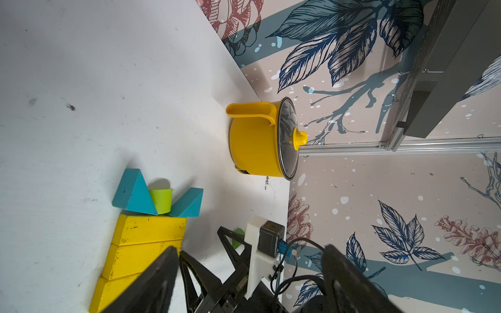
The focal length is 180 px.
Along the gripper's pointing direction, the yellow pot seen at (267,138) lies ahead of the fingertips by 25.3 cm.
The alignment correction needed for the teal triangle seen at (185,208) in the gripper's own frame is 9.2 cm to the left and 9.2 cm down.
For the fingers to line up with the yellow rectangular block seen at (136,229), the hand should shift 13.1 cm to the left.
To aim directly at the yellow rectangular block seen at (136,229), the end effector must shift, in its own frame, down.
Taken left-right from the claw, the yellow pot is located 3.4 cm to the right.
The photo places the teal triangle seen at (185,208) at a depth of 25.3 cm.
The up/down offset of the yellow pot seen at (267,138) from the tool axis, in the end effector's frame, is 4.2 cm down.
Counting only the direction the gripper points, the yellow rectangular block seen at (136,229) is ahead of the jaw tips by 8.2 cm.
